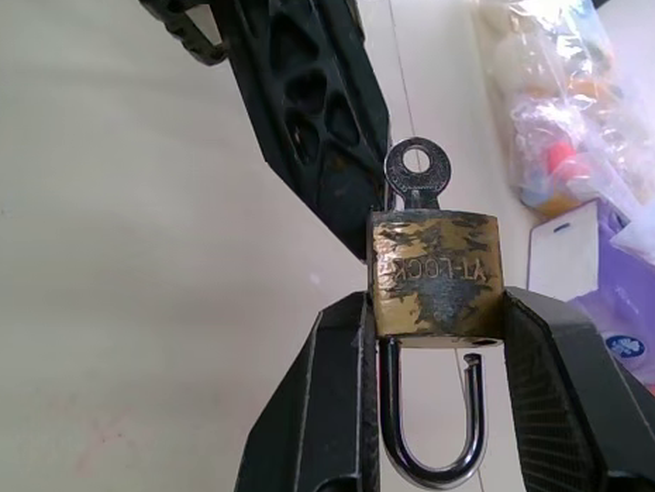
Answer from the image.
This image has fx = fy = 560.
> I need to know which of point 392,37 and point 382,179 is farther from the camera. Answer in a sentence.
Of point 392,37 and point 382,179, the one sitting further away is point 392,37.
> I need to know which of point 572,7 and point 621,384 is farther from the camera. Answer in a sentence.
Of point 572,7 and point 621,384, the one sitting further away is point 572,7.
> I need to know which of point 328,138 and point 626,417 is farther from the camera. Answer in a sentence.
Of point 328,138 and point 626,417, the one sitting further away is point 328,138.
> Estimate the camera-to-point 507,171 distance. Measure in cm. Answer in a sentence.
The camera is separated from point 507,171 by 42.7cm.
